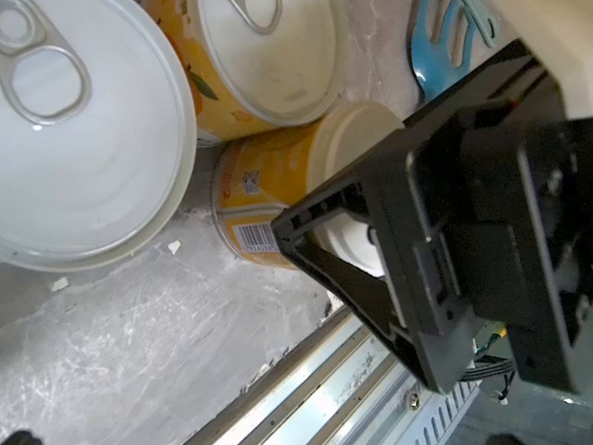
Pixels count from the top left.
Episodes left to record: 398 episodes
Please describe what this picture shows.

A black gripper extends over a grey marbled surface holding several cans, with a blue slotted utensil at the top and a metal rail along the surface's edge.

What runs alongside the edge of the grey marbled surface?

A silver-coloured metal rail runs next to the edge of the grey marbled surface.

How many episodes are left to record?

398 episodes

what's the real distance the surface at [149, 164] to the white-lidded orange can @ [270, 186]
(in centimetres) Return JSON.

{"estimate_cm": 6.4}

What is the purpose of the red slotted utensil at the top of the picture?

The slotted utensil at the top is blue rather than red, and it appears to be intended for handling food.

